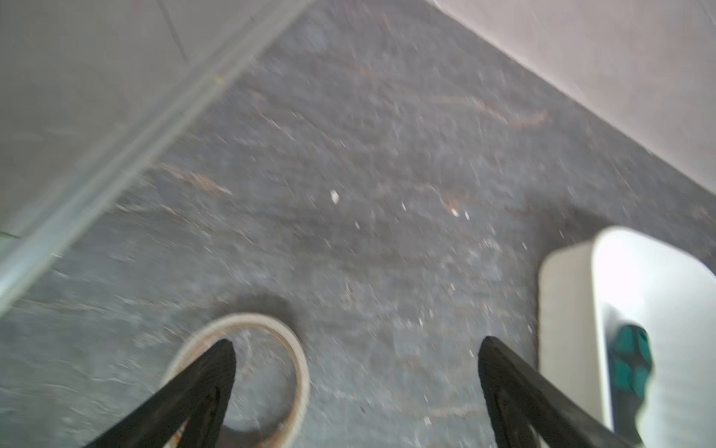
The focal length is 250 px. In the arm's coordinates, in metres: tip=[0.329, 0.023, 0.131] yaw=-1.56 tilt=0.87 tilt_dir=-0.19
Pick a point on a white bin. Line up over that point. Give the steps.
White bin: at (620, 279)
Spot straight below the gripper: (323, 340)
Gap right in the picture ≈ 0.328 m
Gap up in the picture ≈ 0.055 m
Picture right, in the arm's axes = (cos(yaw), sin(yaw)) = (cos(-1.56), sin(-1.56)) = (0.011, -1.000)
Picture up, in the arm's axes = (-sin(yaw), cos(yaw)) = (1.000, 0.011)
Move = gap right × picture right + gap up × picture up = 0.328 × (0.011, -1.000) + 0.055 × (1.000, 0.011) = (0.059, -0.327) m
New position = tip + move = (0.329, 0.023) + (0.059, -0.327) = (0.388, -0.304) m
Length of the move = √(0.059² + (-0.327)²) = 0.332 m
Already lined up (within 0.02 m)? 0.332 ≥ 0.02, so no
